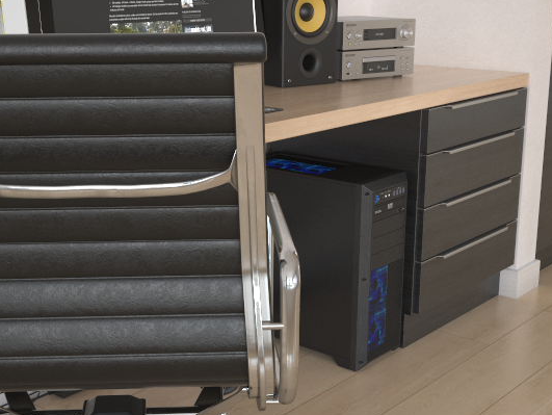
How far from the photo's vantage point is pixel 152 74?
1.20 m

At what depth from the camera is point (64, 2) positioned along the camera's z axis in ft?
6.80

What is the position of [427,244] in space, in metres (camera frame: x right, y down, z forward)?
(0.43, 0.11, 2.63)

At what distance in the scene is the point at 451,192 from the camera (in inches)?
106

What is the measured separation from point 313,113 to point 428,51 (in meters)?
1.19

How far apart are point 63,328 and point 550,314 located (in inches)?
80.1

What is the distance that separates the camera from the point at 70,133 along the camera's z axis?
4.07 ft

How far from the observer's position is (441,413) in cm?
232

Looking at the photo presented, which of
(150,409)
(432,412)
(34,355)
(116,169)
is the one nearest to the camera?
(116,169)

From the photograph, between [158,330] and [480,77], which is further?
[480,77]

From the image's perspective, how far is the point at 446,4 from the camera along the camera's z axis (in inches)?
122

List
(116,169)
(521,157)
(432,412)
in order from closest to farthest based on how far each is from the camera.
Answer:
(116,169)
(432,412)
(521,157)

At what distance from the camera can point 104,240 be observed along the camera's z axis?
1.34 m

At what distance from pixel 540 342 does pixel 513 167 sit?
0.57 meters

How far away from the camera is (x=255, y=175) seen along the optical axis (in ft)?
4.22

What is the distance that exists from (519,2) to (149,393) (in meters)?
1.67

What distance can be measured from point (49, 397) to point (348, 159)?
3.52 ft

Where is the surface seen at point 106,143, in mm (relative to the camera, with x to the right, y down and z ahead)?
(-233, -89, 1253)

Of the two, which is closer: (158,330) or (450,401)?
(158,330)

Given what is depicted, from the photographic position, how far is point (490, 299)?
10.3 ft

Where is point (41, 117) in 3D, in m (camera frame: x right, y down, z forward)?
(-0.32, -0.12, 1.22)

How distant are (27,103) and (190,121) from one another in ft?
0.72

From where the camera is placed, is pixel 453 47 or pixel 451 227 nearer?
pixel 451 227
